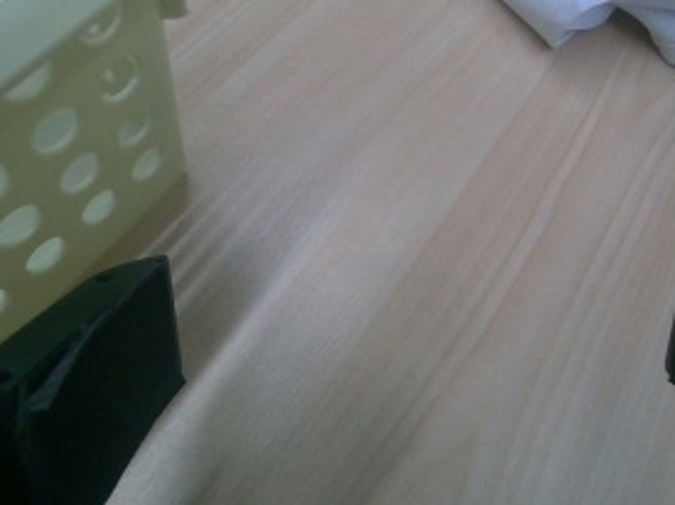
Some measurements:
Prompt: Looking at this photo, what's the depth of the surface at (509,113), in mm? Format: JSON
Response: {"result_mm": 181}

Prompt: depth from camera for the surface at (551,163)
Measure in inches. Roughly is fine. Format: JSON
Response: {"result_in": 7}

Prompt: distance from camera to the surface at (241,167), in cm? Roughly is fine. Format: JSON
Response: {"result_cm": 16}

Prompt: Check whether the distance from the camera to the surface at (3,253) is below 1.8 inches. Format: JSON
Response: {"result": false}

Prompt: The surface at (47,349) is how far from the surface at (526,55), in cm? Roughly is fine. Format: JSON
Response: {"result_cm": 19}

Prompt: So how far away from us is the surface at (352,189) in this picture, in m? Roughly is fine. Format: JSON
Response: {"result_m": 0.16}

